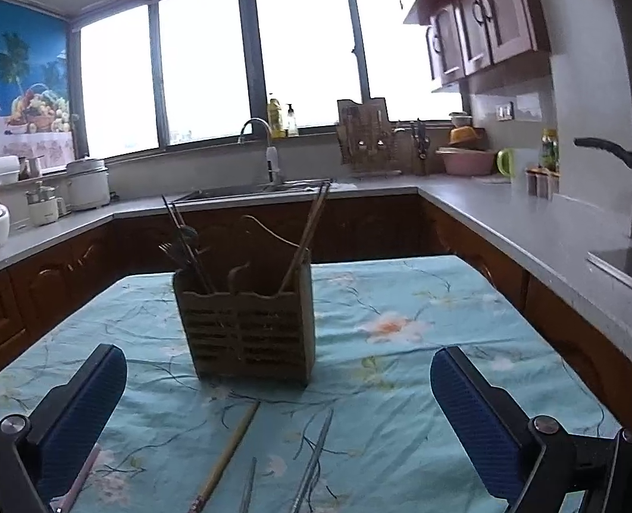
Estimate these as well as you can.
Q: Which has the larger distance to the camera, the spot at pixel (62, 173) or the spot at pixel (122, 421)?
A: The spot at pixel (62, 173)
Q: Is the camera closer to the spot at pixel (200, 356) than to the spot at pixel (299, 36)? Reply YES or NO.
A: YES
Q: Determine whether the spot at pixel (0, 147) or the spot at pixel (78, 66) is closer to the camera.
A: The spot at pixel (0, 147)
